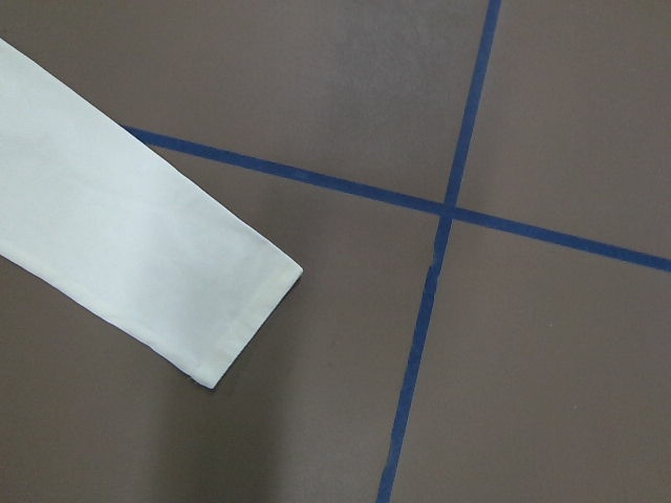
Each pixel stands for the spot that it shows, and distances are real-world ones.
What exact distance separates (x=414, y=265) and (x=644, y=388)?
20.6cm

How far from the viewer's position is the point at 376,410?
0.375 m

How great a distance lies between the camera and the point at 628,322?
0.386m

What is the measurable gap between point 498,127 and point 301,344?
0.236m

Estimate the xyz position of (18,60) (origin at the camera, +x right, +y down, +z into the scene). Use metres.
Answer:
(-0.255, -0.152, 0.386)

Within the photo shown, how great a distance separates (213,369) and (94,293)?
0.108m

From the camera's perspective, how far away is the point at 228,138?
38.7cm

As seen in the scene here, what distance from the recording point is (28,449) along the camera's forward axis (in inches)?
14.31

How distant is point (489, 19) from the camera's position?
0.400m

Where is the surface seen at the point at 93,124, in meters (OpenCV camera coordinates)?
(-0.192, -0.100, 0.383)

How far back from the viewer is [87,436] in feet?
1.201

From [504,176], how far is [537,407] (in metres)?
0.184

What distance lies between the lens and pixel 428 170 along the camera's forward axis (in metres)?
0.390

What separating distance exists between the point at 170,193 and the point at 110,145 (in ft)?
0.201

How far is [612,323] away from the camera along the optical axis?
0.385 metres

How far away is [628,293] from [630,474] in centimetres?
14.1

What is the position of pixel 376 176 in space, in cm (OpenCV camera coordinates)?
(3.2, -5.9, 38.8)

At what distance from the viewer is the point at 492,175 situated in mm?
391
